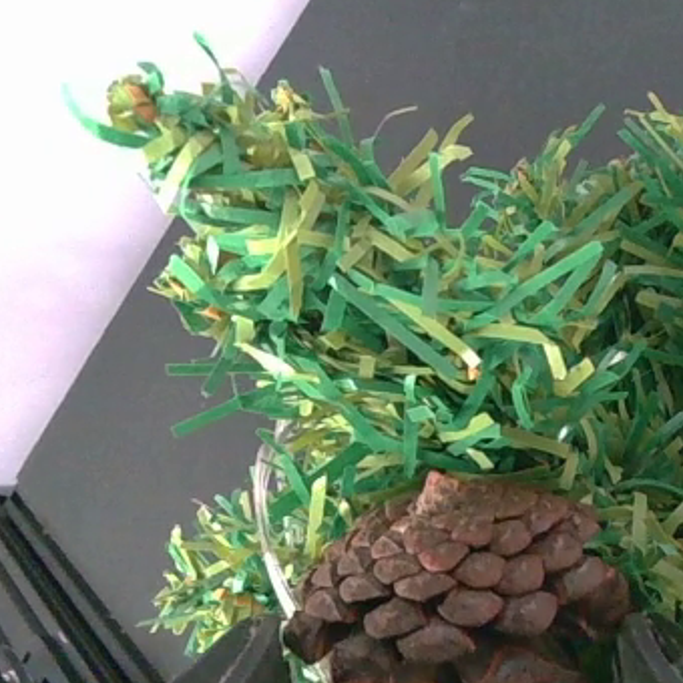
finger-to-brown pine cone seen at x=459, y=623 gap	9 millimetres
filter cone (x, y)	not in this picture
